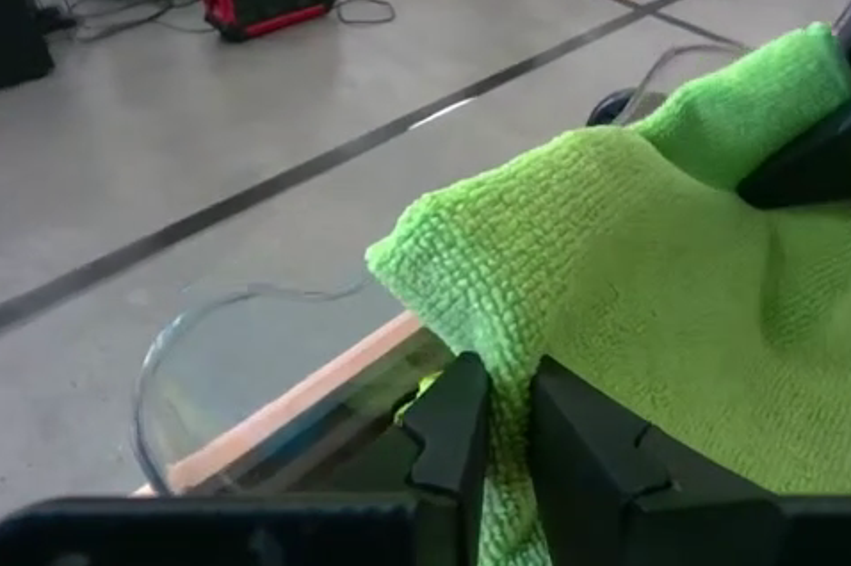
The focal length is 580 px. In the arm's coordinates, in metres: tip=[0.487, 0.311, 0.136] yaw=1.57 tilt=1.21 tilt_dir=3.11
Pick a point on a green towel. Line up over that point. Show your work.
Green towel: at (796, 344)
Going straight down, the gripper lands at: (505, 376)
Gap right in the picture ≈ 0.101 m
Gap up in the picture ≈ 0.050 m
Picture right, in the arm's axes = (cos(yaw), sin(yaw)) = (cos(1.57), sin(1.57)) = (0.001, 1.000)
Picture up, in the arm's axes = (-sin(yaw), cos(yaw)) = (-1.000, 0.001)
Move = gap right × picture right + gap up × picture up = 0.101 × (0.001, 1.000) + 0.050 × (-1.000, 0.001) = (-0.050, 0.101) m
Goal = tip + move = (0.487, 0.311) + (-0.050, 0.101) = (0.437, 0.412) m
Length of the move = √((-0.050)² + 0.101²) = 0.113 m
Lined up before the move (within 0.02 m)? 0.113 ≥ 0.02, so no
